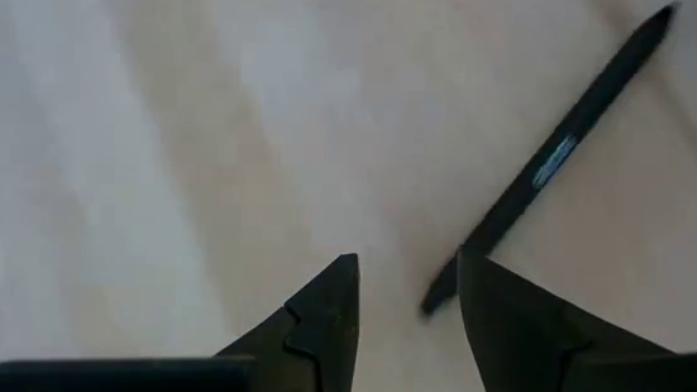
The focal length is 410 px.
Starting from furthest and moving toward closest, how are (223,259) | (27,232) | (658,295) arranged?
(27,232), (223,259), (658,295)

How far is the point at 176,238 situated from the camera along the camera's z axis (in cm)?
18.0

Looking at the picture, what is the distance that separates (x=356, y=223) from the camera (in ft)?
0.534

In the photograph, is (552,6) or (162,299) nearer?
(552,6)

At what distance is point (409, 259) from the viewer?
0.514ft

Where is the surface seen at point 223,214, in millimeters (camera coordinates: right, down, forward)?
(-53, 8, 176)

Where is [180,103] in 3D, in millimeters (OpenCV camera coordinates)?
(-76, -42, 187)

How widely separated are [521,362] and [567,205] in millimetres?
96

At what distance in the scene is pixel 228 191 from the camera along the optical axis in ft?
0.580

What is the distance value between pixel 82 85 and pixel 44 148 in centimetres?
3.5

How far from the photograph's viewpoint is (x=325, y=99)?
0.172 m

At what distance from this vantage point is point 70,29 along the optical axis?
8.10 inches

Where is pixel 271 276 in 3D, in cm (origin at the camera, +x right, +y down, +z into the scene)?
(-3.1, 3.3, 16.8)

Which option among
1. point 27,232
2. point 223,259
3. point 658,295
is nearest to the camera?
point 658,295

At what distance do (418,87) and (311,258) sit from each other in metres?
0.081

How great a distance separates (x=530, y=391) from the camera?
65mm

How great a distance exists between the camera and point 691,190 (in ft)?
0.450

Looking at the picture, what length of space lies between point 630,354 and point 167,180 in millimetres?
178

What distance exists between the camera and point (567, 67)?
0.151 metres

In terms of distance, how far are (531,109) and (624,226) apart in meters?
0.054

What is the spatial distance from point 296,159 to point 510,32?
10.0 centimetres

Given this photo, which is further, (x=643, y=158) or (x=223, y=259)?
(x=223, y=259)

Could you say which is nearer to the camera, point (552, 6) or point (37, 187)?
point (552, 6)
